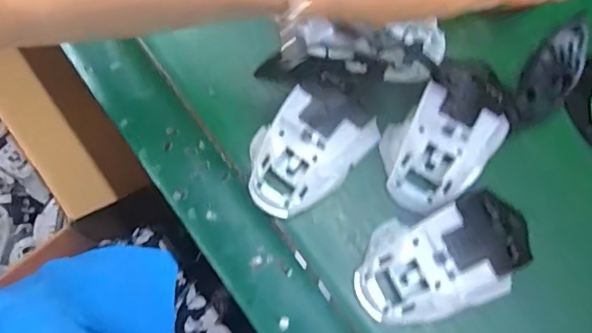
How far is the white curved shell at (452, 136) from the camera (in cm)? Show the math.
Opposite edges: (496, 76), (393, 200)
True size: about 11.1 cm
Apparent size = sqrt((496 - 393)^2 + (200 - 76)^2) = 161 px
Focal length: about 500 px
Distance = focal length * true size / apparent size = 500 * 11.1 / 161 = 34.5 cm
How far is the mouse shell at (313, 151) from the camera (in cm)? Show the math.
Opposite edges: (352, 98), (258, 207)
True size: about 10.0 cm
Apparent size = sqrt((352 - 258)^2 + (207 - 98)^2) = 144 px
Distance = focal length * true size / apparent size = 500 * 10.0 / 144 = 34.7 cm
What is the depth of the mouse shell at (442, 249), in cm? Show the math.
Opposite edges: (354, 291), (528, 229)
True size: about 12.0 cm
Apparent size = sqrt((528 - 354)^2 + (291 - 229)^2) = 185 px
Distance = focal length * true size / apparent size = 500 * 12.0 / 185 = 32.4 cm
